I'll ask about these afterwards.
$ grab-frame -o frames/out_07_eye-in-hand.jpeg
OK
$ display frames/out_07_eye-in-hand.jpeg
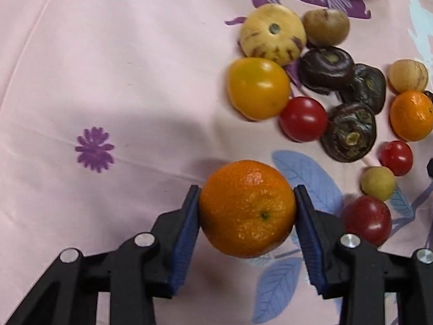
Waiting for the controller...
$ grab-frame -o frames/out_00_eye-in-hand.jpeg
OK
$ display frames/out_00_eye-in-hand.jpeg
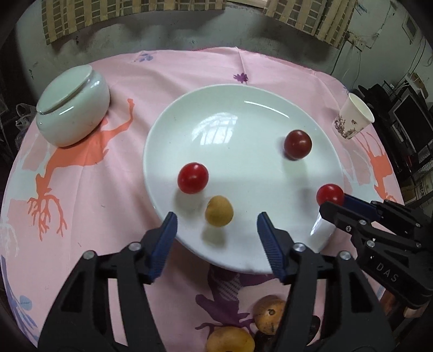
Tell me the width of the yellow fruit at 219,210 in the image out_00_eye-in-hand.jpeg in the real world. 2.5 cm.
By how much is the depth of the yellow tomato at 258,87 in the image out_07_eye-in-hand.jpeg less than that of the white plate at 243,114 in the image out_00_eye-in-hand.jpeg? 8.5 cm.
